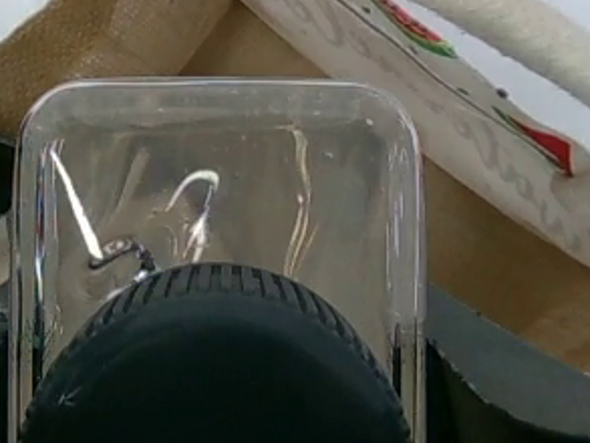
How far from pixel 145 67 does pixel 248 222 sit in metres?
0.190

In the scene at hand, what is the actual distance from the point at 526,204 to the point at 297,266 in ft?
0.654

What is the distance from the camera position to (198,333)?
0.087m

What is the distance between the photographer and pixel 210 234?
105 mm

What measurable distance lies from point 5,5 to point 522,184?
0.263m

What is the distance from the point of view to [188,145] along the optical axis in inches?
4.14

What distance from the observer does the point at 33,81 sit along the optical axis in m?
0.230

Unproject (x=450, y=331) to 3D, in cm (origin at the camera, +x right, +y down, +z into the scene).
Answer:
(2.0, 1.4, 10.4)

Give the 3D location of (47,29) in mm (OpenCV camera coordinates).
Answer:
(-74, -57, 227)

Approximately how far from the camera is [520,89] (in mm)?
363

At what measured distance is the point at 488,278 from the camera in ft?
1.151

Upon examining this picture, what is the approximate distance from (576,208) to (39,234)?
0.586 ft

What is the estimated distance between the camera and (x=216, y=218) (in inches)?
4.12

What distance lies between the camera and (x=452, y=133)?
0.281 m

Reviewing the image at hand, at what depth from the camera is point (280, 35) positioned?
0.349 m

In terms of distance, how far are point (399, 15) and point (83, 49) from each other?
0.318 ft

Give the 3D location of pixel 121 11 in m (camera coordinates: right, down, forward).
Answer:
(-0.055, -0.066, 0.241)
